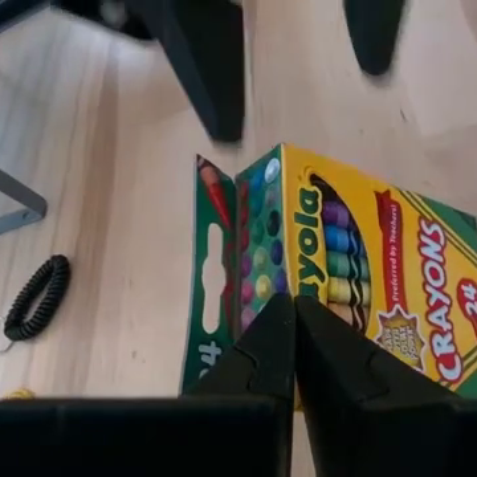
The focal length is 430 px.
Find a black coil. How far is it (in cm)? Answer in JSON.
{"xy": [49, 278], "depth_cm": 29.0}
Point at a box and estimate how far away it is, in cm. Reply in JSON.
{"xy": [341, 239], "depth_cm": 12.2}
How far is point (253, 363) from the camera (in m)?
0.069
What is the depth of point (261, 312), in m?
0.093
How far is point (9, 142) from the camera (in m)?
0.396
